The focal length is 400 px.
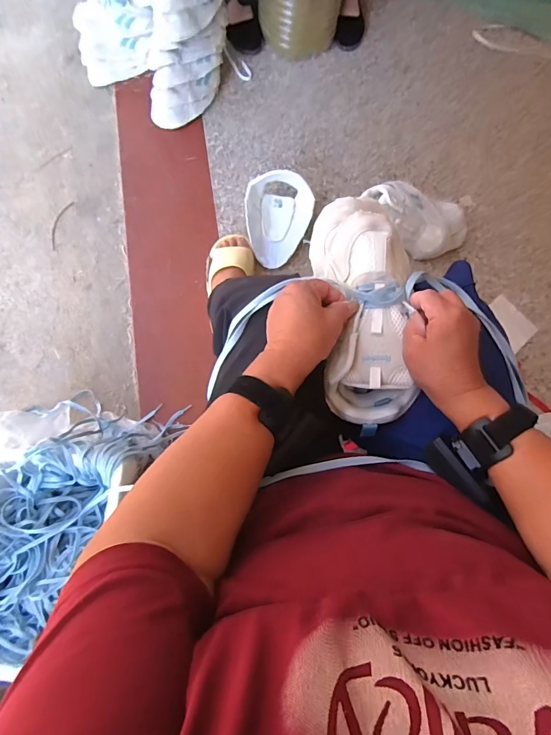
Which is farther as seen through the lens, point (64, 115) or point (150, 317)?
point (64, 115)

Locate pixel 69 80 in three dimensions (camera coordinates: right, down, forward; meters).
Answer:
(-0.526, -0.731, 1.018)

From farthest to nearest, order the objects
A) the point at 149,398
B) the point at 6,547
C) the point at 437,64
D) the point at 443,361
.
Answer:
the point at 437,64, the point at 149,398, the point at 6,547, the point at 443,361

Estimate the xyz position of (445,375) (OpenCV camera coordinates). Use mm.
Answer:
(151, 7, 354)

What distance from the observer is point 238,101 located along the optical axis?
3.346 feet

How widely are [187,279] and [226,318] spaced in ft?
1.456

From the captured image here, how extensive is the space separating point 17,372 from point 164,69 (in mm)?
774

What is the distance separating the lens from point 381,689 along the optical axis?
0.181 m

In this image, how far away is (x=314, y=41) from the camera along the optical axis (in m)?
1.032

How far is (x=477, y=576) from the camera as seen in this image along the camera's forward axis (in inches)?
10.34

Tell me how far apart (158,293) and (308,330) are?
623 mm

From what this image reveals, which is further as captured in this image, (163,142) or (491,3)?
(491,3)

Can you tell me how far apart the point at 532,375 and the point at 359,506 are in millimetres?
784

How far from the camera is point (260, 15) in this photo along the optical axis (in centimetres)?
101.4

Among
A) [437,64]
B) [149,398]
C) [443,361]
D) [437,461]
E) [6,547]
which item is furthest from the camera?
[437,64]

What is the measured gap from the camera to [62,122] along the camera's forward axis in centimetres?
101.1

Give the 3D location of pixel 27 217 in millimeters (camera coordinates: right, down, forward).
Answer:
(-606, -367, 974)

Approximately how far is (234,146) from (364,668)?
1.068 metres

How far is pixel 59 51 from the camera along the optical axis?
3.428 feet

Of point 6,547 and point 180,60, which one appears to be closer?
point 6,547

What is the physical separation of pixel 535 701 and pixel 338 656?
0.281 ft

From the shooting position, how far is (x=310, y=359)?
0.358 meters

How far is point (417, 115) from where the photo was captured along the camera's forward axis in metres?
1.043
